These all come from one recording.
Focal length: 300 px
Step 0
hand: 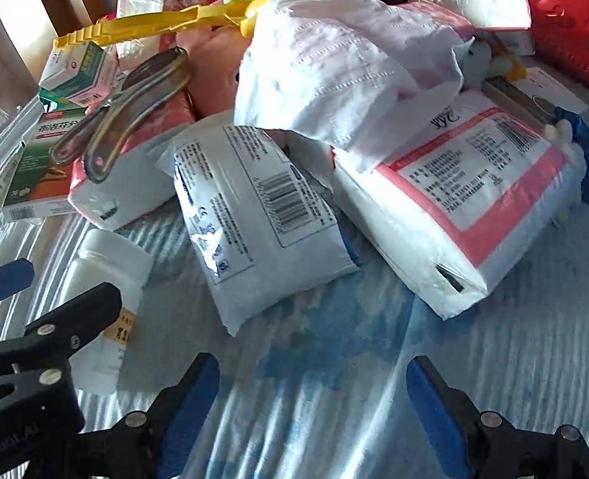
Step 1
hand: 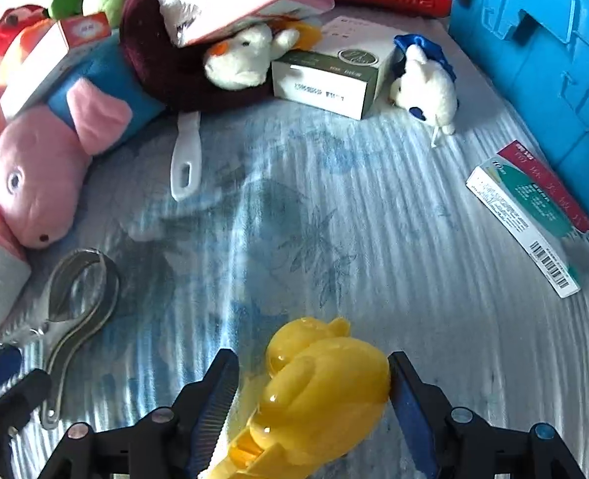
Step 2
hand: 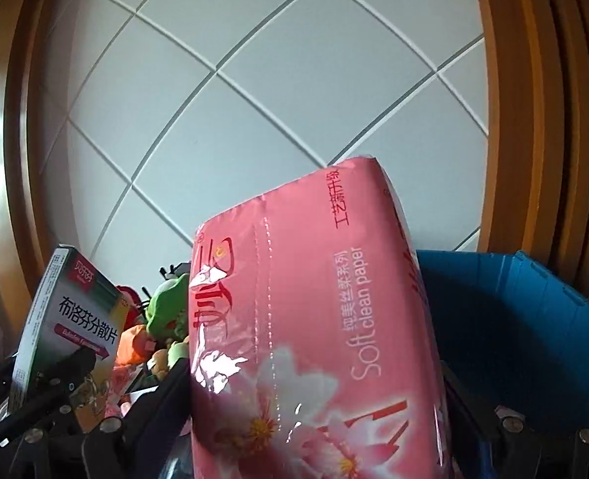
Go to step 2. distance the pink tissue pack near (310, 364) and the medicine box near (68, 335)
approximately 0.166 m
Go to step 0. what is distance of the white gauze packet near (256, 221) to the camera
approximately 0.135 m
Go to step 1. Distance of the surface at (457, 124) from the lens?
approximately 0.215 m
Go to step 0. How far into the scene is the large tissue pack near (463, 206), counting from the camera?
approximately 0.106 m
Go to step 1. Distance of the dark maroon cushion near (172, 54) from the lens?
approximately 0.168 m
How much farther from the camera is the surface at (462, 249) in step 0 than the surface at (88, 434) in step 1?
0.043 m
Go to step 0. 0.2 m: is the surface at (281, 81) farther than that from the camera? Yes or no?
no
